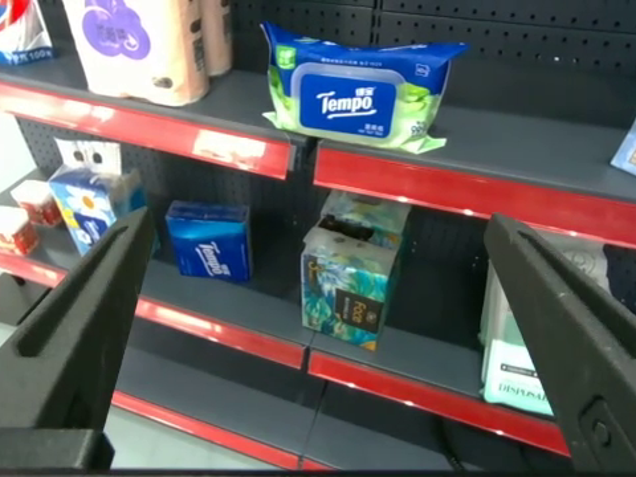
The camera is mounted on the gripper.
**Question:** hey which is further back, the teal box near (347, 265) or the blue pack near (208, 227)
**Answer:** The blue pack is farther.

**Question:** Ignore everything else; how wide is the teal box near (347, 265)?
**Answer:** Just about 13.3cm.

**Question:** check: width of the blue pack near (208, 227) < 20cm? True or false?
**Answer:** true

